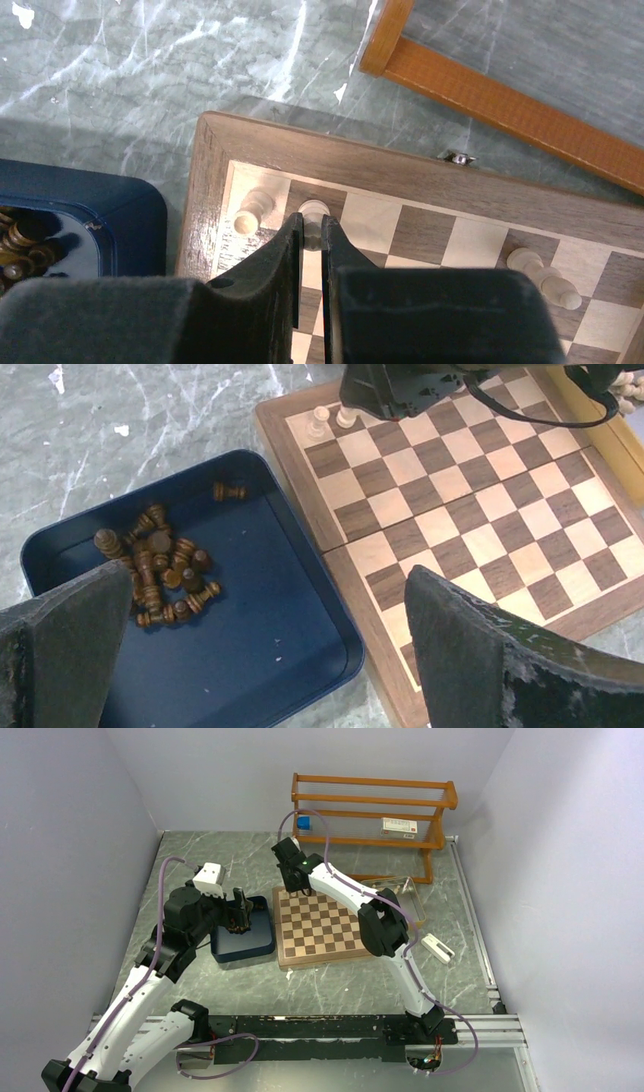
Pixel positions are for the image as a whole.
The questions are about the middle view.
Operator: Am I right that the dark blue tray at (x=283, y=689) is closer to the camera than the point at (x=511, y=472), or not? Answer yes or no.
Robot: Yes
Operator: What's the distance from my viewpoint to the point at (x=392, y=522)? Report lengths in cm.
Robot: 39.2 cm.
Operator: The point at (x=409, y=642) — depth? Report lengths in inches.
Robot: Maybe 14.5 in.
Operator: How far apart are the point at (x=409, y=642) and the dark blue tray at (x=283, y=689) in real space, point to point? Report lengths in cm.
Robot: ~10.2 cm
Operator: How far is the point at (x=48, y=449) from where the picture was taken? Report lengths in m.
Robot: Roughly 0.376 m from the viewpoint.
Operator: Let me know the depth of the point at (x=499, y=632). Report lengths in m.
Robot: The camera is 0.093 m from the point at (x=499, y=632).
